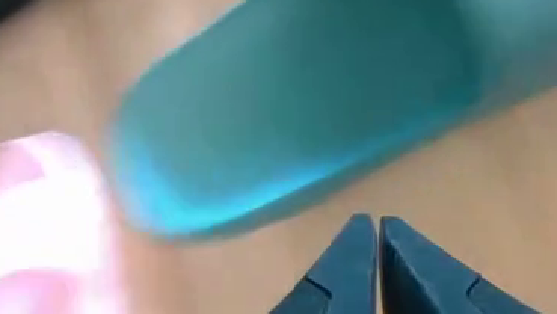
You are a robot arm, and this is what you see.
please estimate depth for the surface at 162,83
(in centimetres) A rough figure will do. 21 centimetres
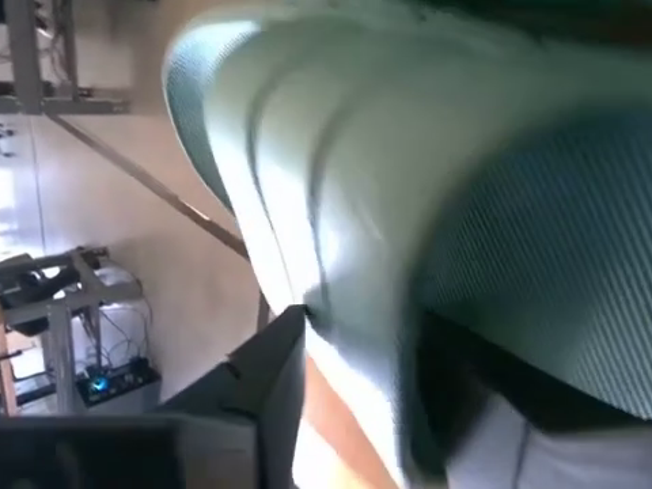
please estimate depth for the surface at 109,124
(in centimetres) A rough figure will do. 269 centimetres
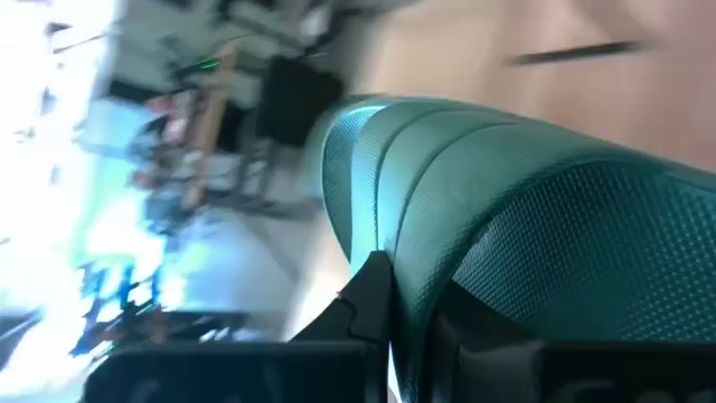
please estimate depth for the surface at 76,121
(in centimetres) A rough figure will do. 288 centimetres
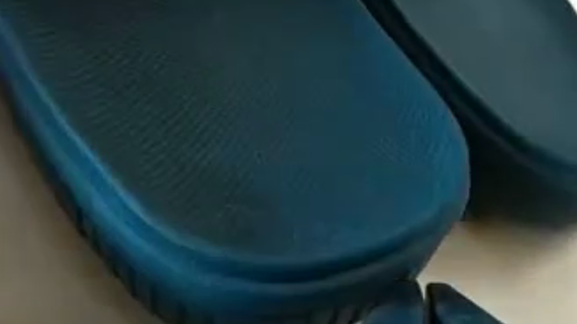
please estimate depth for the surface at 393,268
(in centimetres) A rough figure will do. 10 centimetres
